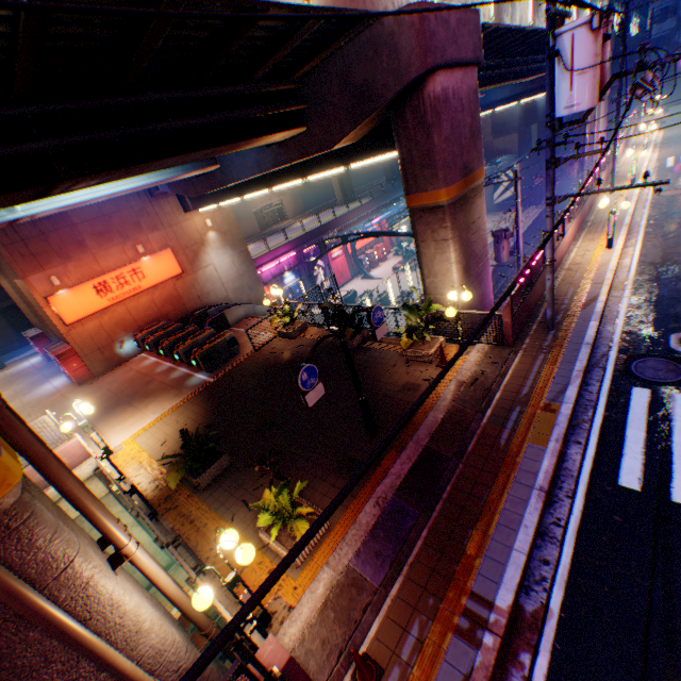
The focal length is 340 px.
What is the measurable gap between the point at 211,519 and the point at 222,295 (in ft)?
58.4

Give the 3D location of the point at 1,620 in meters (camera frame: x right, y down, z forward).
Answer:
(-3.56, 2.95, 3.58)

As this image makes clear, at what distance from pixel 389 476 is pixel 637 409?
606cm

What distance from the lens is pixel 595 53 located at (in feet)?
22.6

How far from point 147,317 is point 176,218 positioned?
6.26 meters

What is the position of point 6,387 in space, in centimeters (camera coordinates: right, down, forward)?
(-2119, 301, 2162)

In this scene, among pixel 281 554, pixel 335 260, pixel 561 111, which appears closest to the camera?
pixel 281 554

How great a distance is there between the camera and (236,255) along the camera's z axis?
78.9 feet

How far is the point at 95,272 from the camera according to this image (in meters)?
18.0

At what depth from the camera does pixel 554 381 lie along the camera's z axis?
921 cm

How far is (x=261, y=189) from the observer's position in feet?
52.1

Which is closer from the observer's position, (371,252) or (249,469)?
(249,469)

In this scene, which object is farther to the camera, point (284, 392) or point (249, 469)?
point (284, 392)

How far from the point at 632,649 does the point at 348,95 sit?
12.8m

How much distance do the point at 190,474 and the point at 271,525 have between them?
3283mm

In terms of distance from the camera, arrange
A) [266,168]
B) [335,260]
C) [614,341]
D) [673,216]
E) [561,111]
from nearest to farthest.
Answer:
[561,111], [614,341], [266,168], [673,216], [335,260]

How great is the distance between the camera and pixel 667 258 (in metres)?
13.4

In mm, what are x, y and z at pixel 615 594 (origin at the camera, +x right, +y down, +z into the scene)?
(4298, 3965, 5320)

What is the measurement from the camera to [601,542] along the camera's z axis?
5.96 metres

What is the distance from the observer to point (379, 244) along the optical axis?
4347cm

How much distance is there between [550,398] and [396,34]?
9.72 m

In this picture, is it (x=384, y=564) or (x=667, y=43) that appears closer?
(x=384, y=564)

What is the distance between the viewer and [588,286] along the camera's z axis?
1284 centimetres
